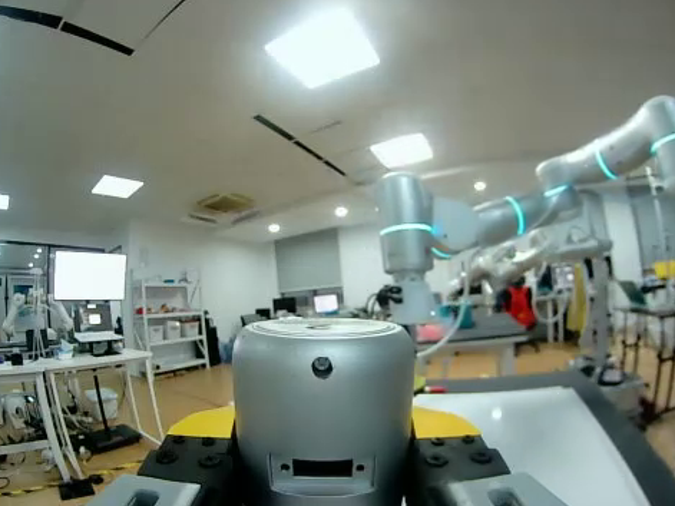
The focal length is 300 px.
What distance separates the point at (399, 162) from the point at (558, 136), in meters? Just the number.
2.09
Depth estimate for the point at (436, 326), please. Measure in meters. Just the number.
1.71
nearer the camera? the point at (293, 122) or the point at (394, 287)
point at (394, 287)
